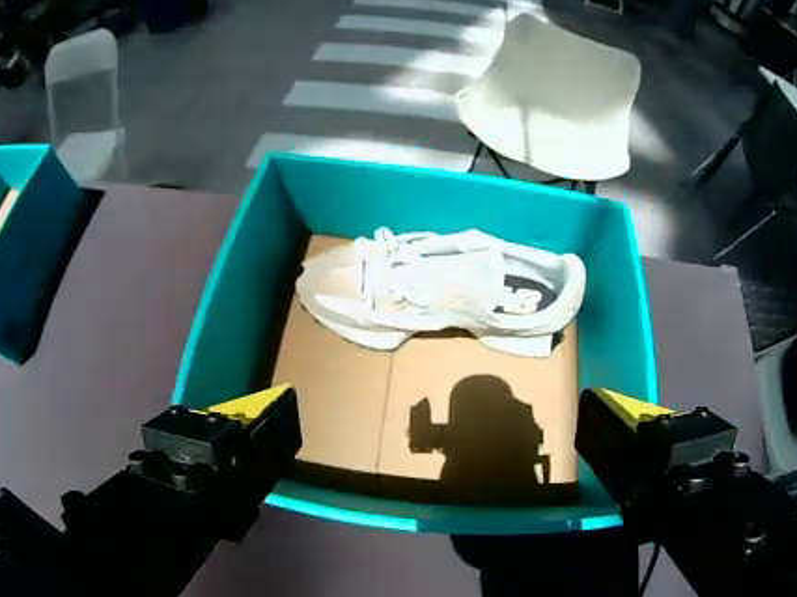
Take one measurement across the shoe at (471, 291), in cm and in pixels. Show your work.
True span ≈ 27.4 cm
Edge pixels: (297, 283), (582, 297)
Apparent span = √((582 − 297)² + (297 − 283)²) = 285 px
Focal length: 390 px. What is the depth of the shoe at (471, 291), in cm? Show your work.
Depth = focal length × true span / apparent span = 390 × 27.4 / 285 = 37.5 cm
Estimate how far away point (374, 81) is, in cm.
190.8
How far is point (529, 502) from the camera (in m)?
0.332
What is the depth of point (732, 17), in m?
3.519
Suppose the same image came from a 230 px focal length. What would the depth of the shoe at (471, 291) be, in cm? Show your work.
Depth = focal length × true span / apparent span = 230 × 27.4 / 285 = 22.1 cm
